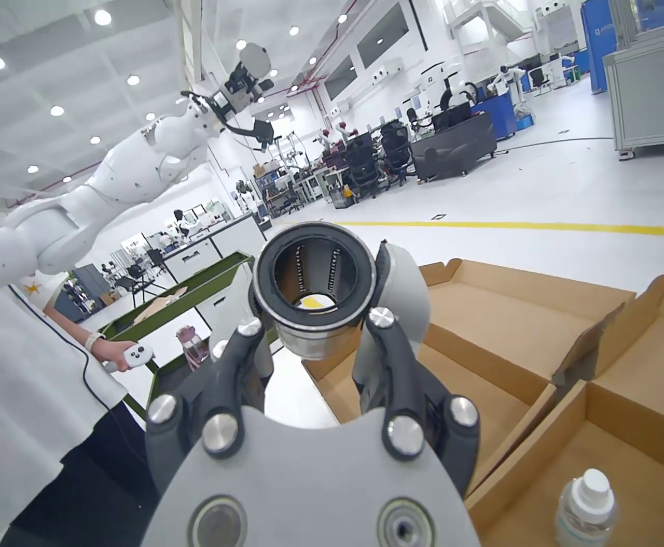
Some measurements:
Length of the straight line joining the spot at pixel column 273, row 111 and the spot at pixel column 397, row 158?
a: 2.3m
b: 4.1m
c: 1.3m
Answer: b
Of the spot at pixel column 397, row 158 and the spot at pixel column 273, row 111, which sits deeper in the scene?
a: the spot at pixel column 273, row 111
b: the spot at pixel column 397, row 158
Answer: a
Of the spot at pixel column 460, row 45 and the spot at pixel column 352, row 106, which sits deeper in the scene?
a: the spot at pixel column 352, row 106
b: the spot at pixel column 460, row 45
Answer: a
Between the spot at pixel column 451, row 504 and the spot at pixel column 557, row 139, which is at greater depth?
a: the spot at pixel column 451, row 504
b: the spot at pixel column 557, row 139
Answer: b
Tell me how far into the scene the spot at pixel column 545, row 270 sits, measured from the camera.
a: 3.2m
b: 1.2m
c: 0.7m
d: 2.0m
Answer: b
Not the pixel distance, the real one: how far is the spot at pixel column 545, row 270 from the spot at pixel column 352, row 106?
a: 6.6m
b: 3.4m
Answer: a
